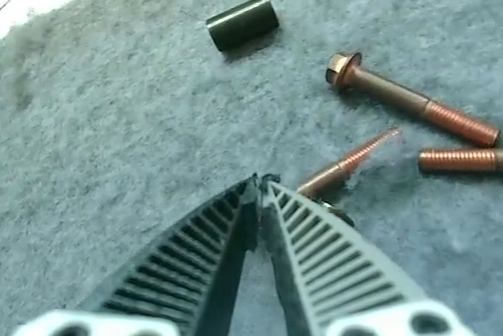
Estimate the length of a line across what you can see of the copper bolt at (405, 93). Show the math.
Real span ≈ 7.3 cm
Edge pixels: (329, 63), (498, 130)
Apparent span = √((498 − 329)² + (130 − 63)²) = 182 px
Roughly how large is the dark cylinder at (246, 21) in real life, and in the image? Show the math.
Real span ≈ 3.4 cm
Edge pixels: (211, 38), (273, 10)
Apparent span = √((273 − 211)² + (38 − 10)²) = 68 px
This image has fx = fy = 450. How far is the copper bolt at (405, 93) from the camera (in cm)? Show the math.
Depth = focal length × real span ÷ apparent span = 450 × 7.3 ÷ 182 = 18.0 cm
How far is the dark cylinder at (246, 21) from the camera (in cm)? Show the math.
Depth = focal length × real span ÷ apparent span = 450 × 3.4 ÷ 68 = 22.5 cm
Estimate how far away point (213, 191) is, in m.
0.201
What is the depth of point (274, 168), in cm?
19.9
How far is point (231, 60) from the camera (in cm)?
23.3
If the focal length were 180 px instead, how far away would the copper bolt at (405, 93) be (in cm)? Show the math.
Depth = focal length × real span ÷ apparent span = 180 × 7.3 ÷ 182 = 7.2 cm
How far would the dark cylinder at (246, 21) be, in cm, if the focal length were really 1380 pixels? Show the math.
Depth = focal length × real span ÷ apparent span = 1380 × 3.4 ÷ 68 = 69.0 cm
